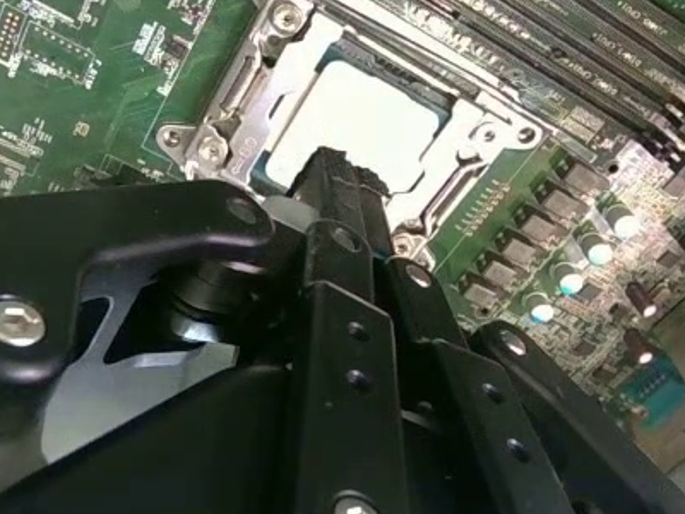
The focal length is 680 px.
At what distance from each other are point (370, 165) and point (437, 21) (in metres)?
0.04

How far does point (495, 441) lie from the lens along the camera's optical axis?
0.09 m

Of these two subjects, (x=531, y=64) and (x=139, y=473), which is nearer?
(x=139, y=473)

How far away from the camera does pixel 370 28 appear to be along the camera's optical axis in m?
0.19

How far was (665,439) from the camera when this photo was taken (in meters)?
0.26

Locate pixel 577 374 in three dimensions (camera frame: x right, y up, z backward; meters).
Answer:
(0.090, -0.045, -0.270)

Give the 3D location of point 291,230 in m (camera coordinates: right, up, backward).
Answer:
(-0.009, 0.005, -0.123)

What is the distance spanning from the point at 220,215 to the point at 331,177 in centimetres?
4.5

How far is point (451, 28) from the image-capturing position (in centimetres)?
19.1

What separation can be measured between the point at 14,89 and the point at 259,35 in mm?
77

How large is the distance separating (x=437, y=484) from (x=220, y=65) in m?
0.15

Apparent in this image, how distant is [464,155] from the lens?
21.2 cm

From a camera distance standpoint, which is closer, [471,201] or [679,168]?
[679,168]

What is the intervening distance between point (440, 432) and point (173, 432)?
3.7 cm

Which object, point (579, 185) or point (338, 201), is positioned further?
point (579, 185)

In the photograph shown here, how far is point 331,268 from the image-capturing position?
0.359 ft

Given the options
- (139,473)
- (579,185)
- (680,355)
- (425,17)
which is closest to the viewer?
(139,473)

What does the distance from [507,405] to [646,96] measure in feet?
0.47

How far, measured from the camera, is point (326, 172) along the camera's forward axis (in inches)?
5.72

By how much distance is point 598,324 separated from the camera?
256 mm

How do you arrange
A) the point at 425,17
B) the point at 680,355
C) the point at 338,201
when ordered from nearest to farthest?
the point at 338,201 < the point at 425,17 < the point at 680,355

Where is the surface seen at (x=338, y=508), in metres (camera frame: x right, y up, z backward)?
(0.000, -0.023, -0.064)

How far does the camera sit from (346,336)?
90mm
